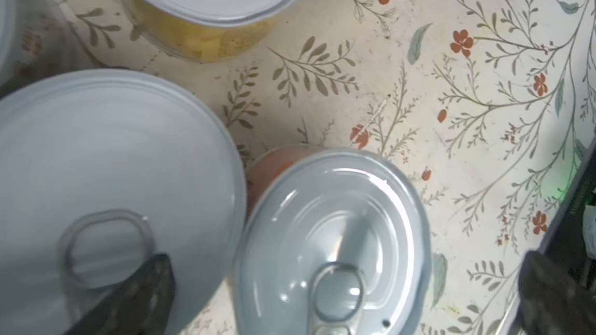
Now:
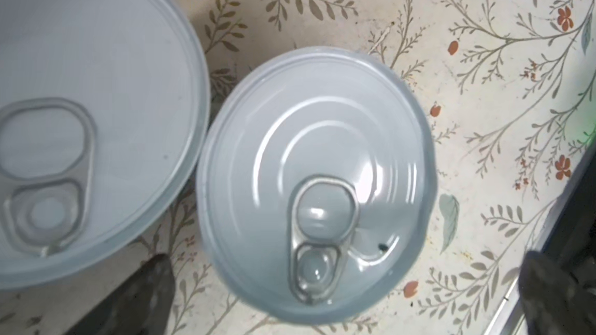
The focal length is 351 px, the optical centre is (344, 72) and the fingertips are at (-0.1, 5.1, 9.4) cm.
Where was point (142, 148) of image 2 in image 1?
[189, 249]
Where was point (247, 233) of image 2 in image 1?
[272, 319]
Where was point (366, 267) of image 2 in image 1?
out of view
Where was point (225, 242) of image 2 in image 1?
[254, 329]
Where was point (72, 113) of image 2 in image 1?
[132, 222]
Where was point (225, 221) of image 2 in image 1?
[253, 309]
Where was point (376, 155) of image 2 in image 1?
[380, 240]
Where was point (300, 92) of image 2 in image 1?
[317, 190]
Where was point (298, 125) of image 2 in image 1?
[314, 219]
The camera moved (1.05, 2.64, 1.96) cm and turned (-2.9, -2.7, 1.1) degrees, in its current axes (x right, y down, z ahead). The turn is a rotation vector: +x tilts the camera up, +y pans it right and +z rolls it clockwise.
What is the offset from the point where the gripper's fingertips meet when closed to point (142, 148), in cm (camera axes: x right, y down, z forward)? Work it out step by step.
In image 1: (189, 249)
Lens distortion: small, but non-square pixels can throw off triangulation
Estimated depth ≈ 8.8 cm
Right of the camera = (x − centre x) × depth ÷ focal length = (142 − 344) × 8.8 ÷ 351 = -5.1 cm
Down from the camera = (y − centre y) × depth ÷ focal length = (148 − 72) × 8.8 ÷ 351 = 1.9 cm
From the fingertips = (right, down, depth) − fingertips = (-5.1, 1.9, 8.8) − (-0.1, 5.1, 9.4) = (-5.0, -3.2, -0.6) cm
If I closed now, would that point be between the fingertips? no
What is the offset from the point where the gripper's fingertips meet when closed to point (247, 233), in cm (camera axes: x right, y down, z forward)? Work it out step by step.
In image 1: (272, 319)
Lens distortion: small, but non-square pixels can throw off triangulation
Estimated depth ≈ 9.5 cm
Right of the camera ≈ -2.6 cm
Down from the camera ≈ 4.1 cm
From the fingertips = (right, down, depth) − fingertips = (-2.6, 4.1, 9.5) − (-0.1, 5.1, 9.4) = (-2.5, -1.0, 0.1) cm
If I closed now, would that point be between the fingertips? maybe
